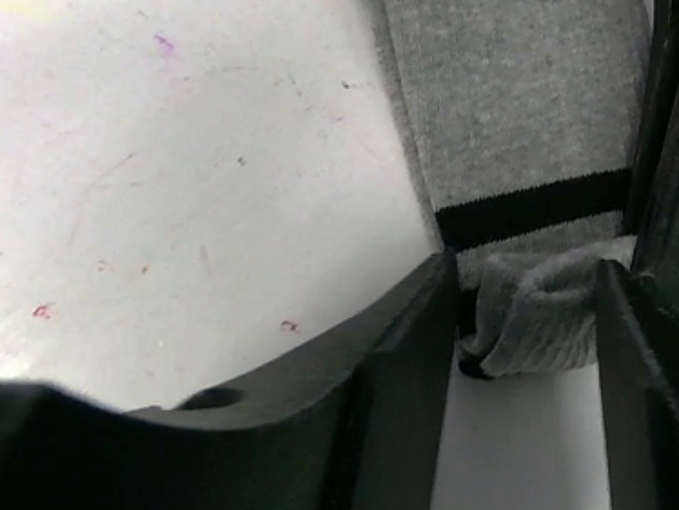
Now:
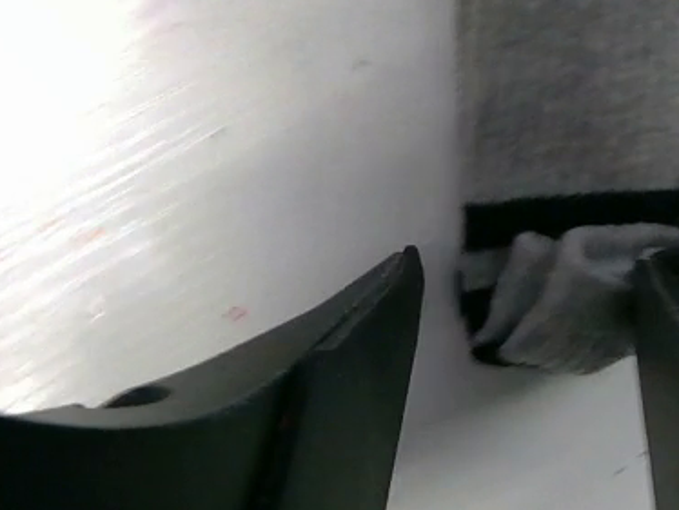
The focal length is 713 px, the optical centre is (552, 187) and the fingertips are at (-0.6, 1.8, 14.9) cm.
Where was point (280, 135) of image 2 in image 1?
[288, 156]
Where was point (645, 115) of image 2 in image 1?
[564, 113]
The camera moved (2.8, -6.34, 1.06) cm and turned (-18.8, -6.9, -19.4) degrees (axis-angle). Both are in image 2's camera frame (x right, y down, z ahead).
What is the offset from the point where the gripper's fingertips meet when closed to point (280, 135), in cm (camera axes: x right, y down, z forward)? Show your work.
Match in image 1: (288, 156)
Lens distortion: small
With the camera's turn undone = (288, 156) rotated by (18.8, 6.9, 19.4) degrees = (429, -160)
Parallax in y = -160 − 135 = -295 px
Pixels from centre = -160 − 187 = -347 px
Depth = (focal length × move down − pixels from centre × move ahead) ÷ parallax = (713 × (-6.34) − (-347) × 1.06) ÷ (-295) = (-4520.42 − (-367.82)) ÷ (-295) = -4152.6 ÷ (-295) = 14.1 cm
Right of the camera = (x − centre x) × depth ÷ focal length = (280 − 552) × 14.1 ÷ 713 = -5.4 cm
Down from the camera = (y − centre y) × depth ÷ focal length = (135 − 187) × 14.1 ÷ 713 = -1.0 cm
From the fingertips = (right, down, depth) − fingertips = (-5.4, -1.0, 14.1) − (-0.6, 1.8, 14.9) = (-4.8, -2.8, -0.8) cm
Between the fingers? no
